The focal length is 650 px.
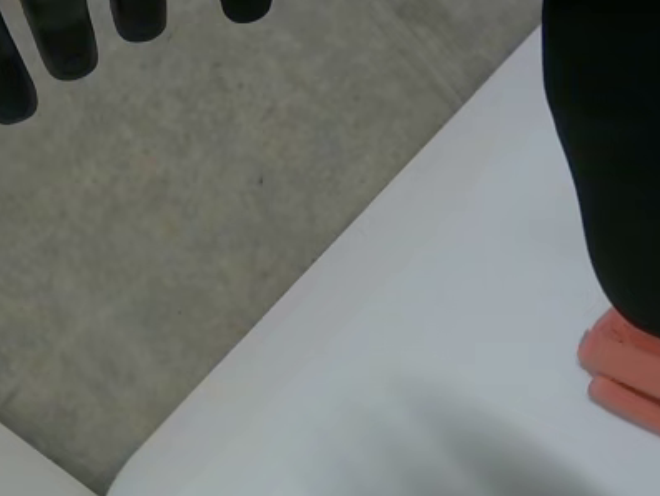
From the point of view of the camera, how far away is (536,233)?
415mm

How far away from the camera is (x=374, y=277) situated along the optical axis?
0.544m

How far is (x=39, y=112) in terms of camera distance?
0.594m

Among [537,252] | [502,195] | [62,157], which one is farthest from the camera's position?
[62,157]

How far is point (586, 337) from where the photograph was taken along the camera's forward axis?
0.307 m

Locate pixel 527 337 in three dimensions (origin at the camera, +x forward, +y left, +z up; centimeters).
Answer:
(34.7, -10.1, -4.6)

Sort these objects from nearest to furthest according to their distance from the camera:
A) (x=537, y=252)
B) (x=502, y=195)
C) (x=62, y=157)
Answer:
(x=537, y=252)
(x=502, y=195)
(x=62, y=157)

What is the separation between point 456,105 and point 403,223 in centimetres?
19.5

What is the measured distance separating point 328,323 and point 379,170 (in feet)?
0.725

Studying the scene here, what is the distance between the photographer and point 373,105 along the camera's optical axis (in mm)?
689

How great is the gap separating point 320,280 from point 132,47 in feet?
0.939

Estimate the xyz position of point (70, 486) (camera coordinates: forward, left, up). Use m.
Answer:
(0.615, 0.256, -0.236)

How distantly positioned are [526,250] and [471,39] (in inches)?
14.71

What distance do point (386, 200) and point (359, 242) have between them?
6.1cm

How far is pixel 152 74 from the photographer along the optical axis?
61.9 cm

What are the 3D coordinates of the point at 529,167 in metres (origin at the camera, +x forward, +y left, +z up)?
(0.486, -0.142, 0.058)

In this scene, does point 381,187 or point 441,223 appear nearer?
point 441,223

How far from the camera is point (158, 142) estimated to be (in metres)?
0.631

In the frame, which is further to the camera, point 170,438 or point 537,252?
point 170,438

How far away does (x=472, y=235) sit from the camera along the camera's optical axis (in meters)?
0.473

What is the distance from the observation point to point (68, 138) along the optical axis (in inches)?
23.85

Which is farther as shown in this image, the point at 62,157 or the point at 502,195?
the point at 62,157

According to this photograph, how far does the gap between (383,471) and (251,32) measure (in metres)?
0.453
